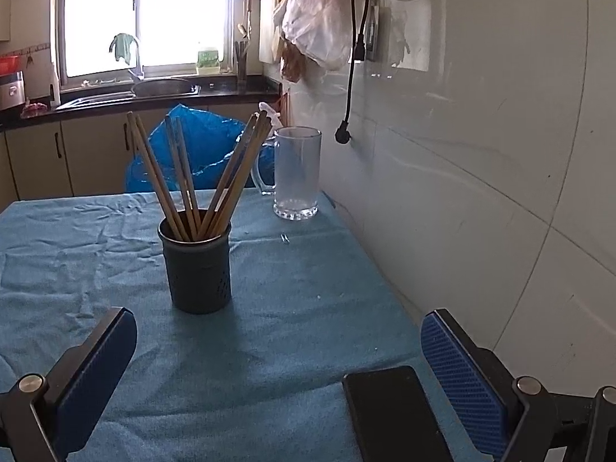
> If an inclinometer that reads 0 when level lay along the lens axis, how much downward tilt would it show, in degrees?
29°.
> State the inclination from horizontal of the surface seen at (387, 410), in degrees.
1°.
